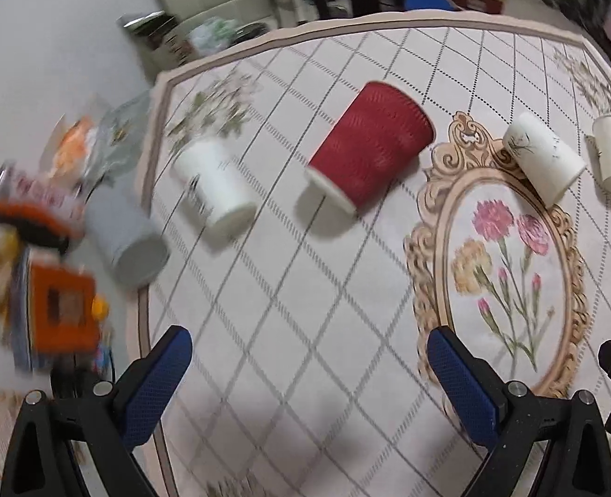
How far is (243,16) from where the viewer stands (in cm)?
82.1

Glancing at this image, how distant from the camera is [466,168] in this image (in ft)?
0.85

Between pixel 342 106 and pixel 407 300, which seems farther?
pixel 342 106

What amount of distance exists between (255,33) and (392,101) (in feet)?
2.98

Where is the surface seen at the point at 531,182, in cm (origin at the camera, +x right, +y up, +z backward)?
(23.3, 6.7, -22.3)

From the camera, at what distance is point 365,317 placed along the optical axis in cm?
25.2

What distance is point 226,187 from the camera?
25.7cm

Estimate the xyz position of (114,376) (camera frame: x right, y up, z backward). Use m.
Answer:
(-0.264, -0.179, -0.303)

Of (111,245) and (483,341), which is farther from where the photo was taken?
(111,245)

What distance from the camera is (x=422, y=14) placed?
32.0 centimetres

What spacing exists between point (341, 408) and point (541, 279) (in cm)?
23.4

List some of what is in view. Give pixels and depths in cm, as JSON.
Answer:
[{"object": "small white cup", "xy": [215, 188], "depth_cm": 25.5}, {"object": "grey cup", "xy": [126, 239], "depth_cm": 25.0}, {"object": "red cup", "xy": [369, 153], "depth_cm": 22.0}]

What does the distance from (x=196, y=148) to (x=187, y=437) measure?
0.32 metres

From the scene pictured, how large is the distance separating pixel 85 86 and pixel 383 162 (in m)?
0.72

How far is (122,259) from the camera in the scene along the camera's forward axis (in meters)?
0.25

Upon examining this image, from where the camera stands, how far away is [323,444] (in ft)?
0.76

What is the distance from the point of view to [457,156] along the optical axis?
264mm
